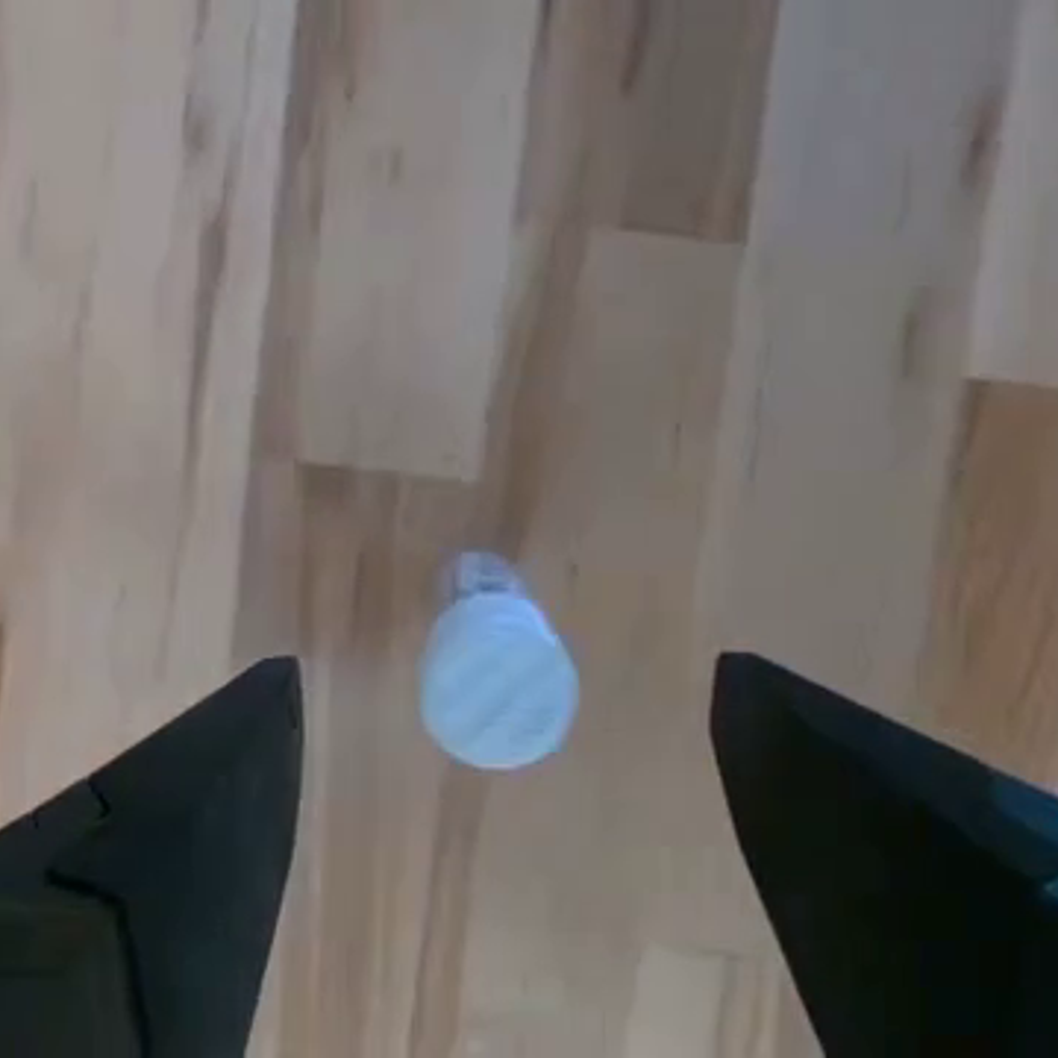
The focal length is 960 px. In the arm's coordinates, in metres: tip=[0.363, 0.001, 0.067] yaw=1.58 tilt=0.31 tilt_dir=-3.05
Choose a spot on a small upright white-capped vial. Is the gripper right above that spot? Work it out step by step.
Small upright white-capped vial: at (498, 683)
Going straight down, the gripper lands at: (525, 689)
Offset right in the image ≈ -0.004 m
Offset up in the image ≈ 0.003 m
Image right, in the arm's axes = (cos(yaw), sin(yaw)) = (cos(1.58), sin(1.58)) = (-0.009, 1.000)
Image up, in the arm's axes = (-sin(yaw), cos(yaw)) = (-1.000, -0.009)
Move = offset right × image right + offset up × image up = -0.004 × (-0.009, 1.000) + 0.003 × (-1.000, -0.009) = (-0.003, -0.004) m
Target = tip + move = (0.363, 0.001) + (-0.003, -0.004) = (0.360, -0.003) m
Length of the move = √((-0.003)² + (-0.004)²) = 0.005 m
Lined up (within 0.02 m)? 0.005 < 0.02, so yes
